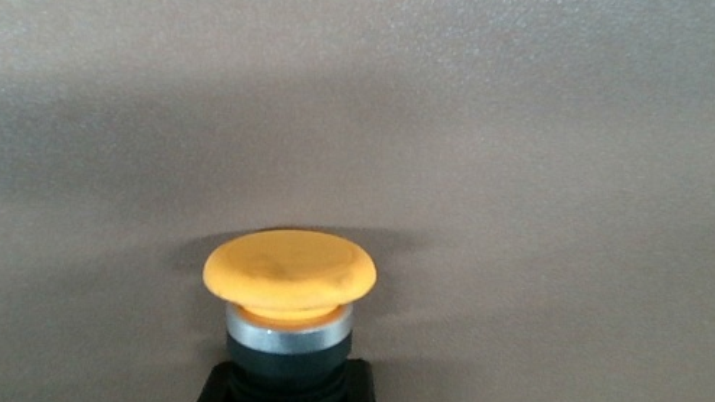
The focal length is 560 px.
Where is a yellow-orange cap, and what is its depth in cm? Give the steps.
Location: (287, 275)
Endpoints: (203, 278), (375, 278)
Apparent size = 375 − 203 = 172 px
True size ≈ 3.9 cm
Distance from the camera = focal length × true size / apparent size = 560 × 3.9 / 172 = 12.7 cm
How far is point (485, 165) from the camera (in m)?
0.143
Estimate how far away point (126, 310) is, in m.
0.152
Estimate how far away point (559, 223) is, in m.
0.146
